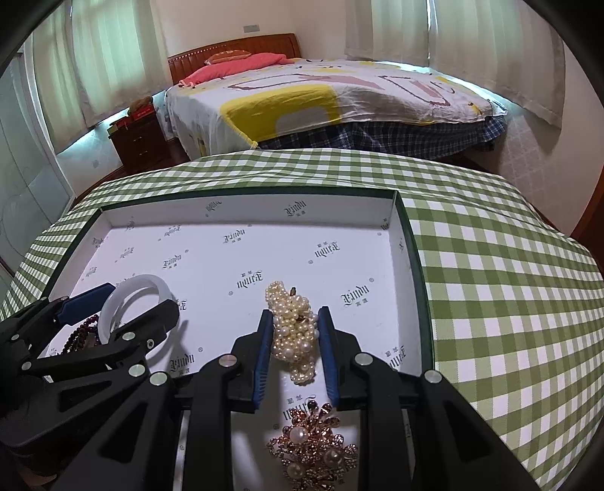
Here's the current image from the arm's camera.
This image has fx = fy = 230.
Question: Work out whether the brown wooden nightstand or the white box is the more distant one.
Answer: The brown wooden nightstand.

